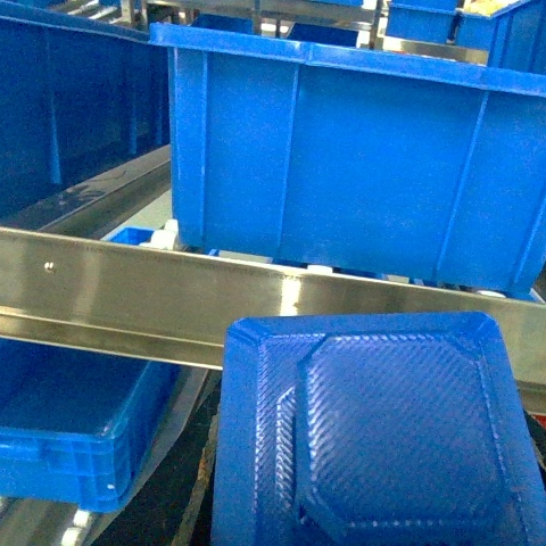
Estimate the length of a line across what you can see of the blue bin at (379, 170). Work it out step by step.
Actual size ≈ 16.3 cm
Opposite edges: (365, 270), (396, 55)
Apparent size = √((396 - 365)² + (270 - 55)²) = 217 px
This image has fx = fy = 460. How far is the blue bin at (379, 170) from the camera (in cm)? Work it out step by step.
Distance = focal length × actual size / apparent size = 460 × 16.3 / 217 = 34.6 cm
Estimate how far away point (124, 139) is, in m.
0.614
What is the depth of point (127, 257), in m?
0.321
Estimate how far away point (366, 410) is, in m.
0.065
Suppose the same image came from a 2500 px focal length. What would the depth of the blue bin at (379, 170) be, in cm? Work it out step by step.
Distance = focal length × actual size / apparent size = 2500 × 16.3 / 217 = 187.8 cm
